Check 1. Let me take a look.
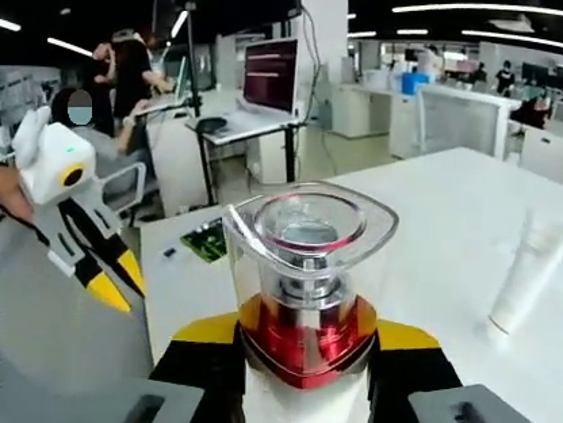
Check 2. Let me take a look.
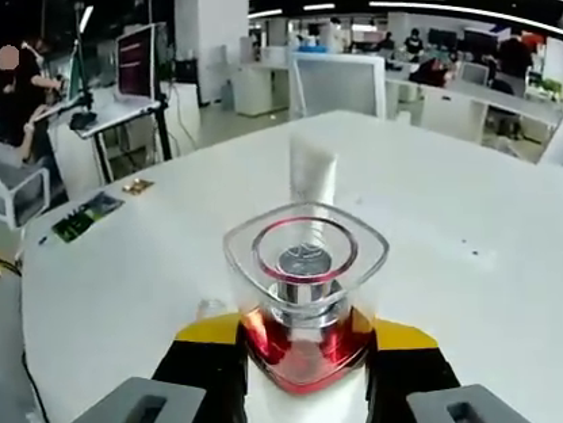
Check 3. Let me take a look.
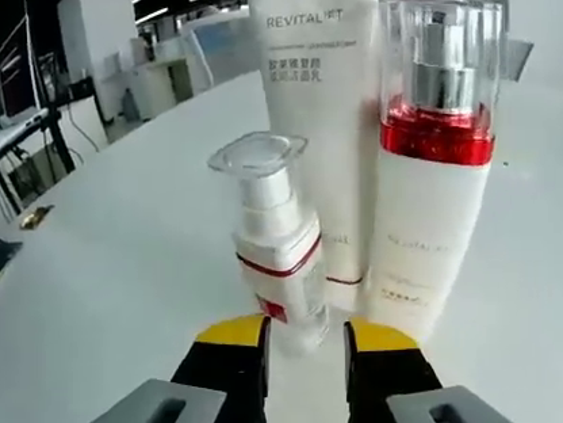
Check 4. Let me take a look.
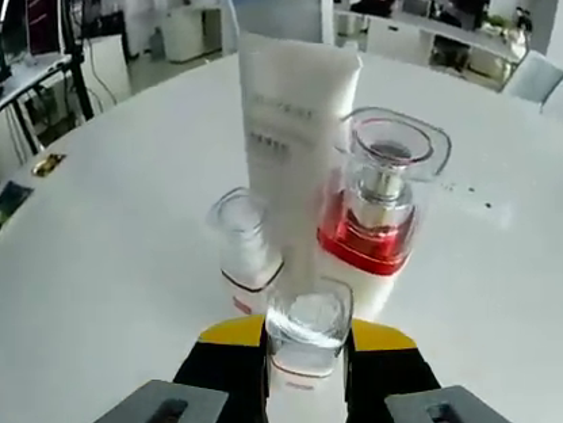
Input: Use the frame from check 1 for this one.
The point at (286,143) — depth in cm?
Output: Approximately 100 centimetres
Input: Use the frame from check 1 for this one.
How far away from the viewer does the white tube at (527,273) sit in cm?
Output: Approximately 21 centimetres
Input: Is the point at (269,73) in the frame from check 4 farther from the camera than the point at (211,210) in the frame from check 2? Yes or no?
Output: No
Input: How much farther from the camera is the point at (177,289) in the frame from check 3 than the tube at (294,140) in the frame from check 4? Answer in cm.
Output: 9 centimetres
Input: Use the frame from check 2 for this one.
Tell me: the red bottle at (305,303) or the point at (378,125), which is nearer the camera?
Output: The red bottle at (305,303)
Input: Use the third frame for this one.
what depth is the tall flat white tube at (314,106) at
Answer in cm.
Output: Approximately 10 centimetres
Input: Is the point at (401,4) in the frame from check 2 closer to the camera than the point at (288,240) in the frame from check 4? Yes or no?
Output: No
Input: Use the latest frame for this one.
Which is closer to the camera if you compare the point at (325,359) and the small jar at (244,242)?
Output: The point at (325,359)
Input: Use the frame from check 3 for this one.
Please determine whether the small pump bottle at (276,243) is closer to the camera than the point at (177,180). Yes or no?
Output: Yes
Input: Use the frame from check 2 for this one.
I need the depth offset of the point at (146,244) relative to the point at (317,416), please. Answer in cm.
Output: Approximately 21 centimetres
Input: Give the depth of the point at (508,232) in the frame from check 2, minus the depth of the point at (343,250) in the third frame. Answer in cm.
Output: 26 centimetres
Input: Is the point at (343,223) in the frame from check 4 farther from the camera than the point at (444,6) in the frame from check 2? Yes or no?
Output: No
